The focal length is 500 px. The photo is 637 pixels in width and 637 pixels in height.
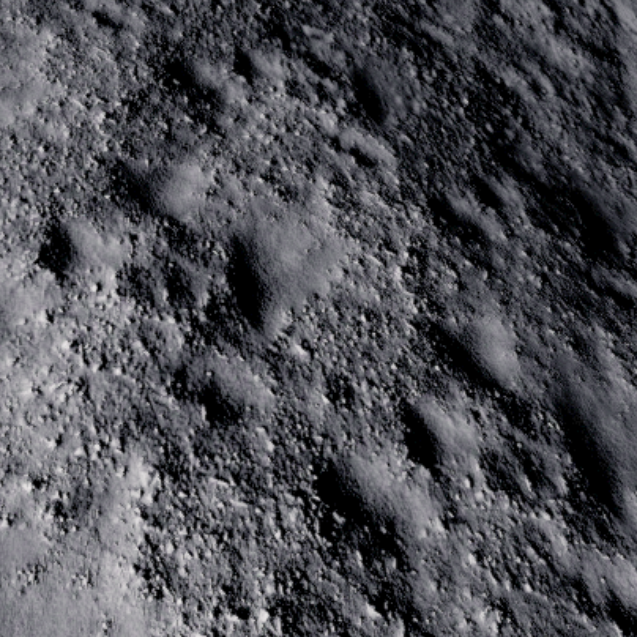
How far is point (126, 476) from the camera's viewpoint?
13.8 ft

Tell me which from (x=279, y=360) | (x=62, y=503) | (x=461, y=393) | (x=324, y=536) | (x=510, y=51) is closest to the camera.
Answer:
(x=62, y=503)

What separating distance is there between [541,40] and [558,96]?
208cm

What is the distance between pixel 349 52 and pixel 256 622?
26.8ft

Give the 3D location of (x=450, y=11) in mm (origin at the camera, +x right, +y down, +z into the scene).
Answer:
(2722, -6372, 10142)

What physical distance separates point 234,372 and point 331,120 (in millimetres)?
4282

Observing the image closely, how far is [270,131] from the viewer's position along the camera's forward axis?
22.3ft

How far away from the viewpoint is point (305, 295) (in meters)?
5.61

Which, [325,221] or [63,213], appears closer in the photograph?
[63,213]

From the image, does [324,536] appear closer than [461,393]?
Yes

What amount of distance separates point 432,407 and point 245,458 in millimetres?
2033

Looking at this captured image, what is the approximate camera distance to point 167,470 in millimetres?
4292

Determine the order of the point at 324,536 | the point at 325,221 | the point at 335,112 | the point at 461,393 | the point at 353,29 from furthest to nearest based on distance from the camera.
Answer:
the point at 353,29 → the point at 335,112 → the point at 325,221 → the point at 461,393 → the point at 324,536

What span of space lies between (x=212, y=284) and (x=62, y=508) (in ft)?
8.07

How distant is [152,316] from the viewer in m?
4.99

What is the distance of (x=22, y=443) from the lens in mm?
4137

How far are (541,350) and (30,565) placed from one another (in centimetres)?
553

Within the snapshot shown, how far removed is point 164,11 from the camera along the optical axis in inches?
289

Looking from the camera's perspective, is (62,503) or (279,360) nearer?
(62,503)

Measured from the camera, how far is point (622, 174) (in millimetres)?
9147

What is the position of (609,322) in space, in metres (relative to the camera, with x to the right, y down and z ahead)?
(3.90, 0.03, 6.86)

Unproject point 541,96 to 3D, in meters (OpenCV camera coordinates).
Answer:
(4.33, -4.32, 9.63)

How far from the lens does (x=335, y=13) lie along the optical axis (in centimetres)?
881
